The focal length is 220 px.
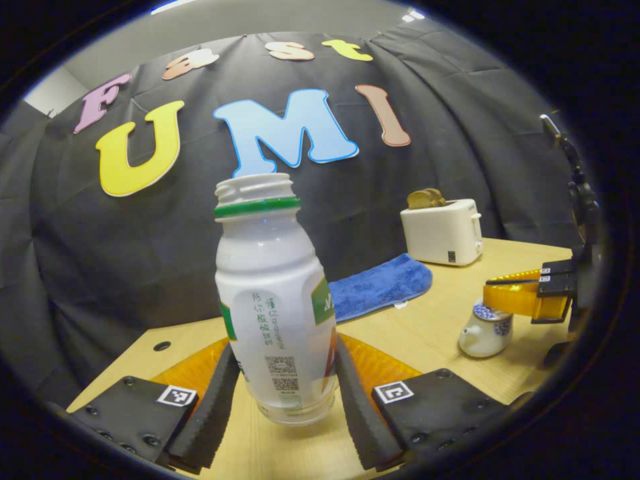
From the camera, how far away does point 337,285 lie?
52.8 cm

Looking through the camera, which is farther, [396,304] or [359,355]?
[396,304]

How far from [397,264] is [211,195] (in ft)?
1.778

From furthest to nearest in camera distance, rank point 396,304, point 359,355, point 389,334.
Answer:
point 396,304 → point 389,334 → point 359,355

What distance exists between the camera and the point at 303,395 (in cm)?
9.2

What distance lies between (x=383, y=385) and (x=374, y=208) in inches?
23.37

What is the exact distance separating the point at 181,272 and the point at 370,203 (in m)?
0.595

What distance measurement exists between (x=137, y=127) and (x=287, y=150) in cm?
54.8

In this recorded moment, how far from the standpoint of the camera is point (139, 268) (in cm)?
46.1

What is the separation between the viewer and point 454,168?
2.322 feet

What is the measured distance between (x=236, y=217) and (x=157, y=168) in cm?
61.4

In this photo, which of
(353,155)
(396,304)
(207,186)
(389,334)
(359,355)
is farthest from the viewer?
(353,155)

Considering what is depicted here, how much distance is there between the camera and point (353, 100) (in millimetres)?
597

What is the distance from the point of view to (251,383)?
9.3 cm

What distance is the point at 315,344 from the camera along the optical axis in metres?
0.090

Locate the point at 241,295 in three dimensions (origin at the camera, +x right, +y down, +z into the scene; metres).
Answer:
(-0.031, 0.026, 0.080)

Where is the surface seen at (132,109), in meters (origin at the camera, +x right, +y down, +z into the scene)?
(-0.658, -0.584, 0.402)

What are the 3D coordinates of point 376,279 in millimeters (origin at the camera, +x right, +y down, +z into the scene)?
(138, 106, 494)

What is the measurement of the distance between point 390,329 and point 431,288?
0.535 feet

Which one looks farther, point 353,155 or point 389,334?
point 353,155

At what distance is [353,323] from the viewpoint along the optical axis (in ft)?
1.263

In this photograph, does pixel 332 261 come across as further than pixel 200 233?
Yes

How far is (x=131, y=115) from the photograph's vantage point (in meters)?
0.406
